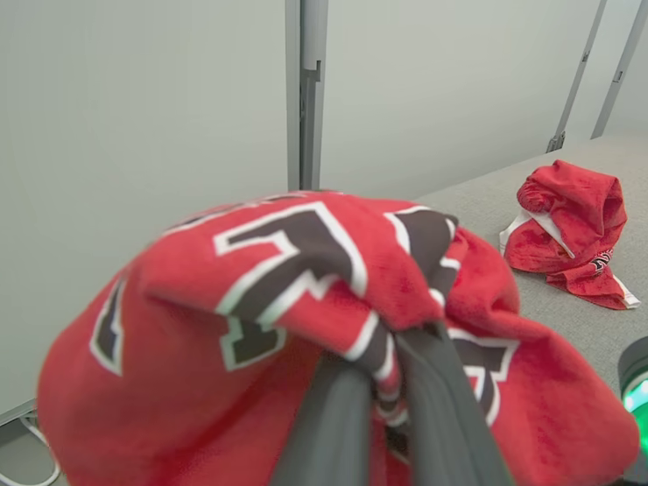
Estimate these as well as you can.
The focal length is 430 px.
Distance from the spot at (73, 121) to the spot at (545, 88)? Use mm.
1205
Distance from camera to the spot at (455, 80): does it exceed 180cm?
No
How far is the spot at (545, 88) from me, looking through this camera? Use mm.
1197
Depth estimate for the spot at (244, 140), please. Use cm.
69
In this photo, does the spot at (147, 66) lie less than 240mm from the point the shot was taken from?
No
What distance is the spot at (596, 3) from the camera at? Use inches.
45
